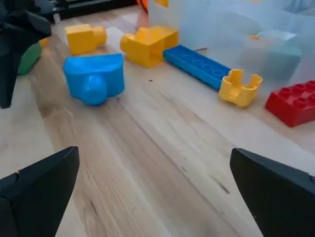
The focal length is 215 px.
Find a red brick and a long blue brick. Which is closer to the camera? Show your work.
Red brick: pixel (306, 99), depth ≈ 18.4 cm
Long blue brick: pixel (198, 64), depth ≈ 25.6 cm
Depths: 18.4 < 25.6
Answer: red brick
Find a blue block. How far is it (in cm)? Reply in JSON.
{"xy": [95, 75], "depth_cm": 21.5}
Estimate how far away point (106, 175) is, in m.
0.162
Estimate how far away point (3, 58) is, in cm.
20.4
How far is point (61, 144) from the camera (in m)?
0.186
